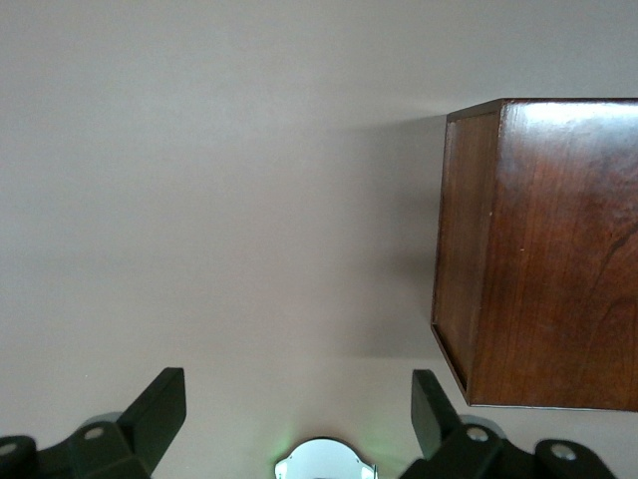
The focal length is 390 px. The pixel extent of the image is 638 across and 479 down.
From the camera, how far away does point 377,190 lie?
607 mm

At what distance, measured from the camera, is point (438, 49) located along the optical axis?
55.4 centimetres

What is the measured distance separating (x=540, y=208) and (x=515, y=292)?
0.09m

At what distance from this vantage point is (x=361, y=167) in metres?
0.60

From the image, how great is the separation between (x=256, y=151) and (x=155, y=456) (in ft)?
1.73

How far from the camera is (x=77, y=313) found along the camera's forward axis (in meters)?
0.69

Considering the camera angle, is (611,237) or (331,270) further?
(331,270)

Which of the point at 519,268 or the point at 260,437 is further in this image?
the point at 260,437

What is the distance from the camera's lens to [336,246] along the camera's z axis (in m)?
0.63

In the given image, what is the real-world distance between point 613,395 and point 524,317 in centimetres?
14.6

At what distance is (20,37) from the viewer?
1.903ft

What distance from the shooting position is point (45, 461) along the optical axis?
10.1 centimetres

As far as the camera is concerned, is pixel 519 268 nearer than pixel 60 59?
Yes

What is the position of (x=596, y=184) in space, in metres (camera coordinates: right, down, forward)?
(0.276, -0.060, 0.385)

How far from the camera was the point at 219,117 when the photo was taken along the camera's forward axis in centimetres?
59.3

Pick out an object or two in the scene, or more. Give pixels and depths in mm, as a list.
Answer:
- box (544, 248): 404 mm
- brown table (560, 259): 406 mm

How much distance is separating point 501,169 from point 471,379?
0.791 ft

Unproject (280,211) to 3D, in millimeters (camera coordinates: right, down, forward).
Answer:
(-67, -53, 624)
